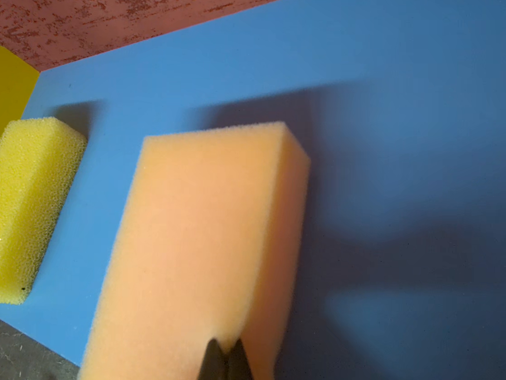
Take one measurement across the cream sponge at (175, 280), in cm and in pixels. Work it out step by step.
True size ≈ 7.2 cm
Opposite edges: (107, 272), (291, 294)
Apparent size = sqrt((291 - 107)^2 + (294 - 272)^2) = 185 px
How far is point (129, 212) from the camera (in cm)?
12.9
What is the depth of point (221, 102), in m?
0.17
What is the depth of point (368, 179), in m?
0.11
